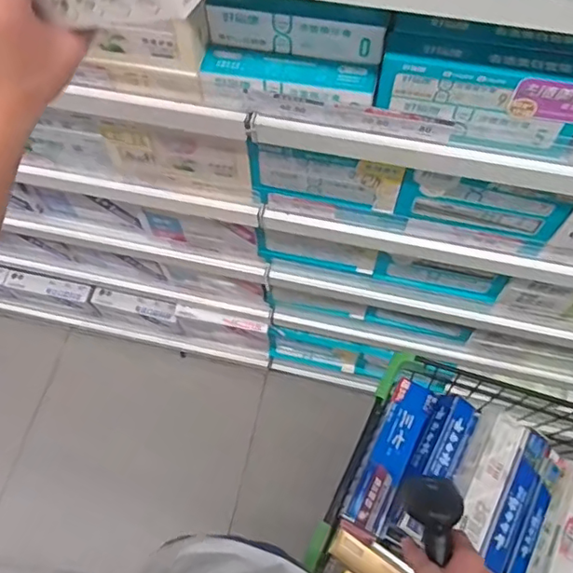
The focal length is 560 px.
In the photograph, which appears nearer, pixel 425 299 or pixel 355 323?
pixel 425 299

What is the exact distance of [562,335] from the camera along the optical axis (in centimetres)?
108.0

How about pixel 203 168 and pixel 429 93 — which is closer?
pixel 429 93

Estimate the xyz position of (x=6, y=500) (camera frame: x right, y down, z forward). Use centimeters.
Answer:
(-71.1, 54.0, 145.8)

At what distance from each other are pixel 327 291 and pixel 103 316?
631 millimetres

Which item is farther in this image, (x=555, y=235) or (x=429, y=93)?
(x=555, y=235)

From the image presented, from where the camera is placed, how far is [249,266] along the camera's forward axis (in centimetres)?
109.2

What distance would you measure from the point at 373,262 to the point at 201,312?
20.06 inches

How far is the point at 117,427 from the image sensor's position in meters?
1.55

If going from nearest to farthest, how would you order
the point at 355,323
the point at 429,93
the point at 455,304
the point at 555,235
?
the point at 429,93, the point at 555,235, the point at 455,304, the point at 355,323

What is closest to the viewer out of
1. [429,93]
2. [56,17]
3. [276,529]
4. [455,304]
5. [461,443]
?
[56,17]

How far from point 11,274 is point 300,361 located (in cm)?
77.4

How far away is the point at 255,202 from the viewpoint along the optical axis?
89.2 centimetres

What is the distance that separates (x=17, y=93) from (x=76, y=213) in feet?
2.40

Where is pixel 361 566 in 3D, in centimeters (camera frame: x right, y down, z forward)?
(10.0, 37.8, 79.9)

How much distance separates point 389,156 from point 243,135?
0.19 m

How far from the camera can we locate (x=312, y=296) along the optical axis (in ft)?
3.96

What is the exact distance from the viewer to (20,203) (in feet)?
3.56

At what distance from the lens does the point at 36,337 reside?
1532mm

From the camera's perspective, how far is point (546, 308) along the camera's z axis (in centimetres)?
98.0

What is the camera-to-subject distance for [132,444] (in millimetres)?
1543

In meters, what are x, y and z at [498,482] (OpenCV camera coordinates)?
(0.304, 0.278, 0.842)

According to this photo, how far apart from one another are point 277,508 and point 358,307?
2.027 feet
